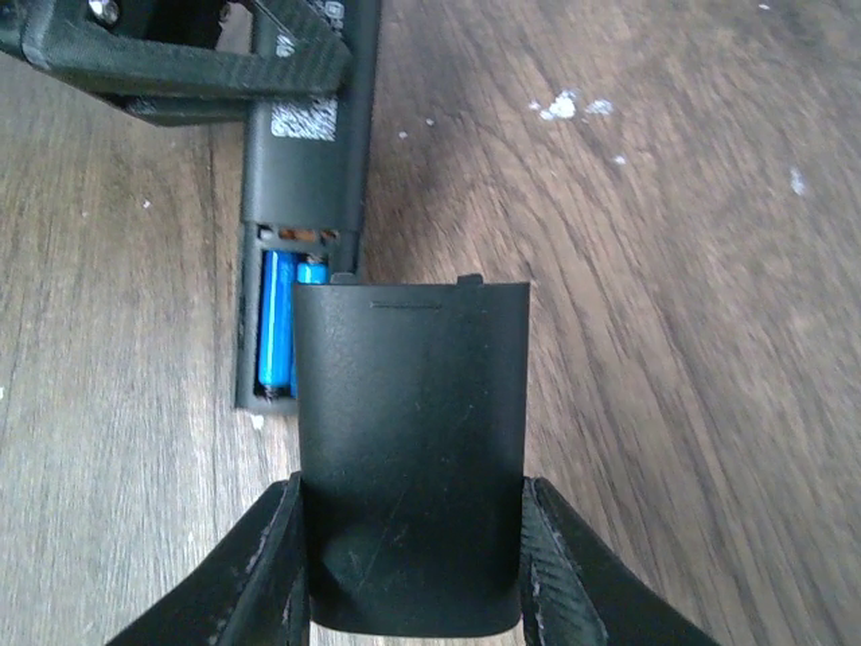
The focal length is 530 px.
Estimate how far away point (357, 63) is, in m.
0.156
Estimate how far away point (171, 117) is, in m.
0.179
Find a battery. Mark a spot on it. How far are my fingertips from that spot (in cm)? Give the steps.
Where the fingertips would meet: pixel (436, 512), depth ~ 9.5 cm
Battery: pixel (279, 263), depth ~ 16.2 cm
Forward = object depth - fingertip depth = 16.2 - 9.5 = 6.7 cm
Right of the fingertips ~ -4.8 cm
Down from the fingertips ~ -5.3 cm
Straight-line distance = sqrt(forward**2 + right**2 + down**2) = sqrt(6.7**2 + (-4.8)**2 + (-5.3)**2) = 9.8 cm
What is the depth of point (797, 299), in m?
0.167
